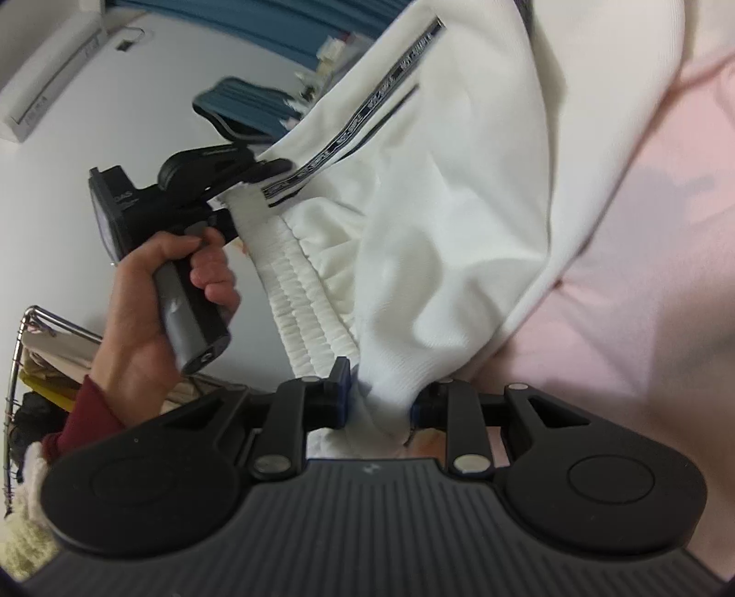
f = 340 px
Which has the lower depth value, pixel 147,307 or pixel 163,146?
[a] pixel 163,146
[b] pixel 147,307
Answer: b
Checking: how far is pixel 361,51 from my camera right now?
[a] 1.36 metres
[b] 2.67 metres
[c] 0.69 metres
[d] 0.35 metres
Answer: a
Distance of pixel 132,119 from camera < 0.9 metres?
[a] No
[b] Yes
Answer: a
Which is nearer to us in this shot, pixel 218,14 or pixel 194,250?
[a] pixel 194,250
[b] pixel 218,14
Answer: a
